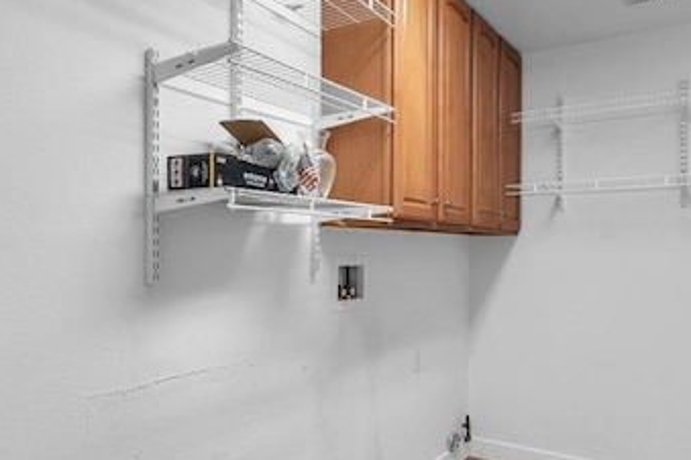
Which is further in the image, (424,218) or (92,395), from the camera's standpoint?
(424,218)

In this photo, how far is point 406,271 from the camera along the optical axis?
2.85 metres

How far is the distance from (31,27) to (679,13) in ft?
9.19

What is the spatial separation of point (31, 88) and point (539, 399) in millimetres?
2917

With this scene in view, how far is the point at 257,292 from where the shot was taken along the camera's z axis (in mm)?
1970

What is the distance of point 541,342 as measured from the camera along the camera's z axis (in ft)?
10.6

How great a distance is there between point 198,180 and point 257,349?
681 millimetres

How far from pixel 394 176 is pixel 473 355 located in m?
1.76

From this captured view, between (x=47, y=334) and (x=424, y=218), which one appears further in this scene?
(x=424, y=218)

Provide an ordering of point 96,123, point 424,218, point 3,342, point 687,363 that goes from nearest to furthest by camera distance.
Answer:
point 3,342
point 96,123
point 424,218
point 687,363

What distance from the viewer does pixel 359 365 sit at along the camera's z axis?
247cm

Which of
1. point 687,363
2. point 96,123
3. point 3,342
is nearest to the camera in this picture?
point 3,342

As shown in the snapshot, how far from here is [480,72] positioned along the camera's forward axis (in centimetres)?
286

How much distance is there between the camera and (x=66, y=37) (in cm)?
146

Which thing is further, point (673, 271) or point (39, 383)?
point (673, 271)

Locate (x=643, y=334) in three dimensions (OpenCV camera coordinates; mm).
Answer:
(1598, 567, 2932)

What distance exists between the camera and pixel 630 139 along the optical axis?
3.03 metres

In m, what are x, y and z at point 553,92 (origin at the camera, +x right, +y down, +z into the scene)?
(1.20, -0.78, 3.29)

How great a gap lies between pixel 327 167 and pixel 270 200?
389mm

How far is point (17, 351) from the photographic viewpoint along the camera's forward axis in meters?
1.31

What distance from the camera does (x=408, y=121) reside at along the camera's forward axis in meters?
2.25

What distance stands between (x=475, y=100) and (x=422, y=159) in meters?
0.67

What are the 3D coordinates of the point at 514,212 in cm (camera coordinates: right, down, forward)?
(98, -9, 326)
